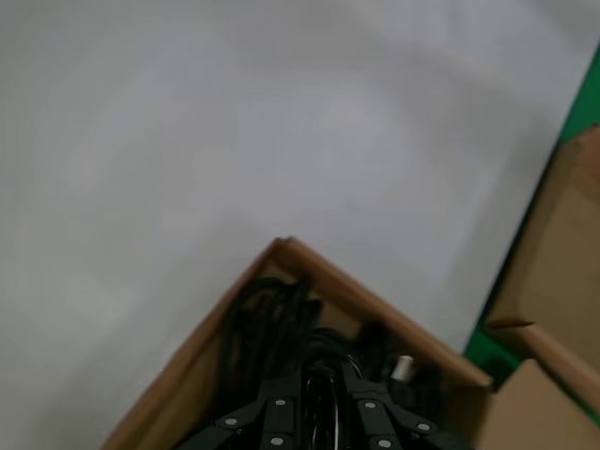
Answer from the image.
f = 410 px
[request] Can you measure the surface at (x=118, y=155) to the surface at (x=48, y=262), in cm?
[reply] About 9.8 cm
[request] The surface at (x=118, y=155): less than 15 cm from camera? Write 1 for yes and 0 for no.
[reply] 0
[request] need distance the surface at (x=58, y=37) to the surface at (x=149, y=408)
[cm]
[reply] About 32.0 cm
